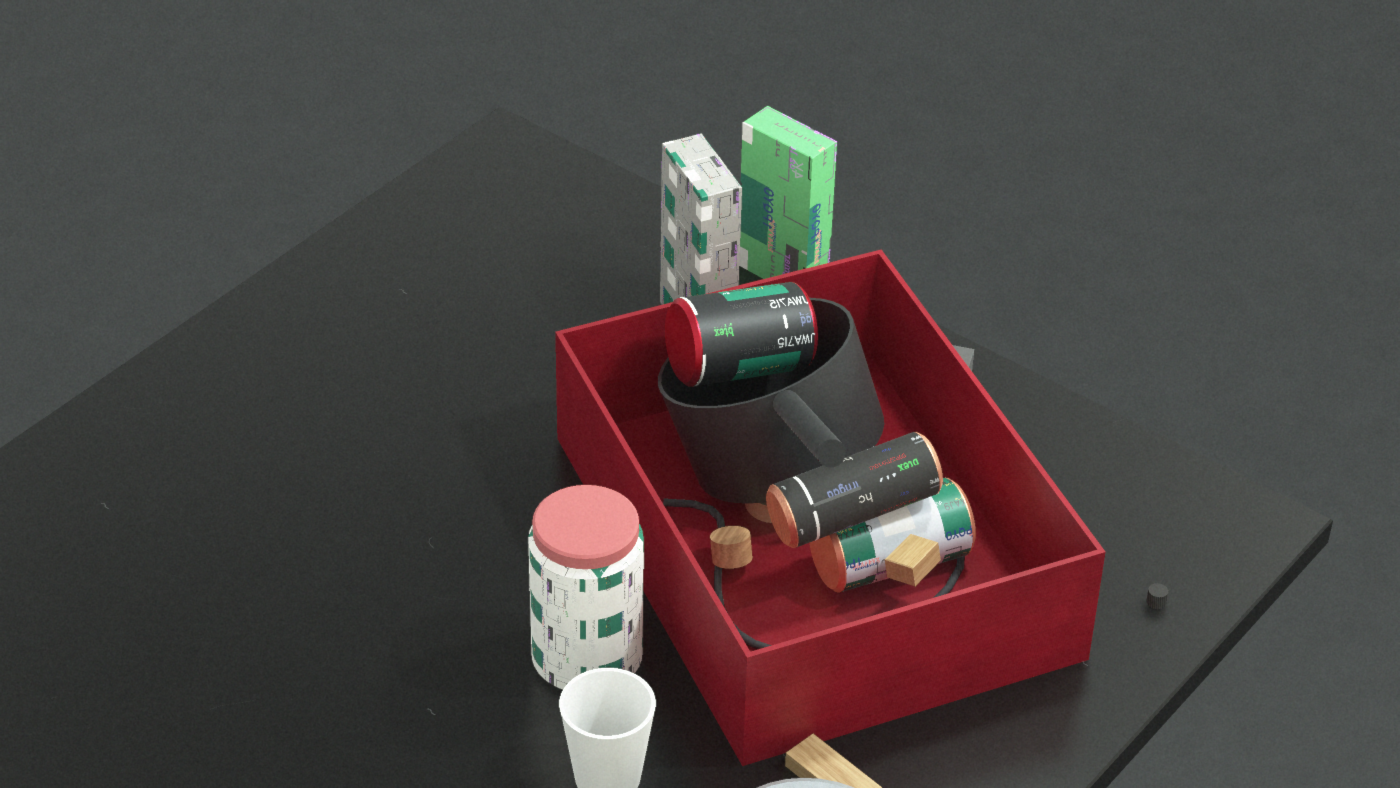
The cylinder at 731,547 has a depth from the camera of 2.34 m.
In the real scene, the cap at 1157,596 and the box at 785,195 are separated by 0.51 m, point to point.
From where the picture was taken, the surface at 335,758 is about 2.21 m away.
